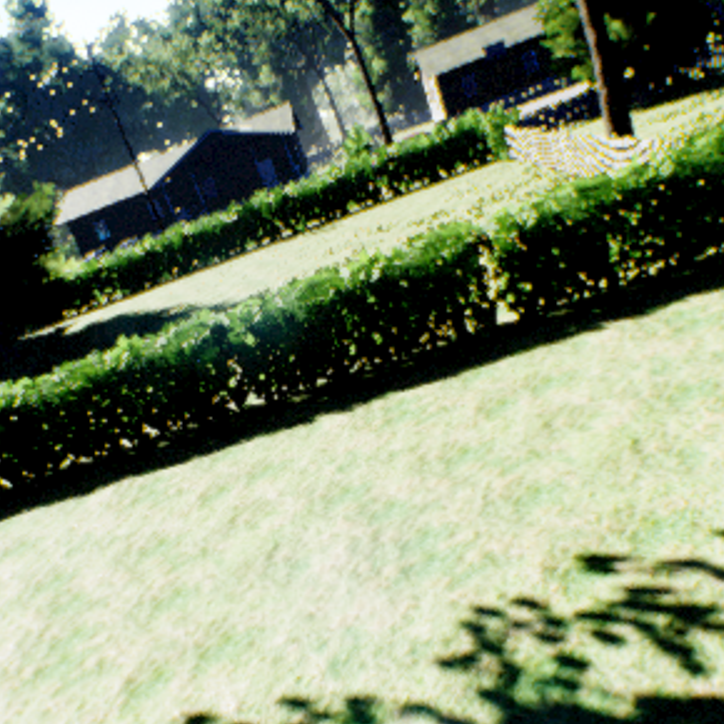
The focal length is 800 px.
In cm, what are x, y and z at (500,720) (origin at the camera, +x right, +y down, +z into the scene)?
(93, 248, 542)

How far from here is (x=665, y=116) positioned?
102ft

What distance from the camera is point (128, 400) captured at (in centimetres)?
1337

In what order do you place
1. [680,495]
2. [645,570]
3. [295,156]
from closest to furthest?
1. [645,570]
2. [680,495]
3. [295,156]

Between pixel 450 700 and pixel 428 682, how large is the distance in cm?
28

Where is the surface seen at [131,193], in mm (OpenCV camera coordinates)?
(-19390, -13694, 65817)

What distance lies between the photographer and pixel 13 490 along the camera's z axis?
14.3 meters

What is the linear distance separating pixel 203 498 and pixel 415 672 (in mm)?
5512

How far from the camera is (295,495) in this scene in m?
10.0

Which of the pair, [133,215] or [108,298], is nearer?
[108,298]

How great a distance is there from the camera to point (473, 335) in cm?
1387

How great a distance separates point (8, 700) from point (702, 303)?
1017cm

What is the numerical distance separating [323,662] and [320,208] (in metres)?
32.6

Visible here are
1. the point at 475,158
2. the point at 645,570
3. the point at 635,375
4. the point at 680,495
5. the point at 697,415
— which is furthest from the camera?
the point at 475,158

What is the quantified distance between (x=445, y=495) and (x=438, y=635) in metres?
2.40

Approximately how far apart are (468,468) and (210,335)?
5.87m

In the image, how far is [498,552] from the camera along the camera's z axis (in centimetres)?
738

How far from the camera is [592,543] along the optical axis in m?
7.08

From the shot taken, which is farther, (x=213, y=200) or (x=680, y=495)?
(x=213, y=200)

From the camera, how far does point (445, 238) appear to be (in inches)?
508

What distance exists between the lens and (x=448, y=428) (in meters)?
10.5

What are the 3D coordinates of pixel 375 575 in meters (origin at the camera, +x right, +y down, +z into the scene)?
(0.10, 2.10, 7.65)

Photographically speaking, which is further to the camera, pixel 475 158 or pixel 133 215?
pixel 133 215
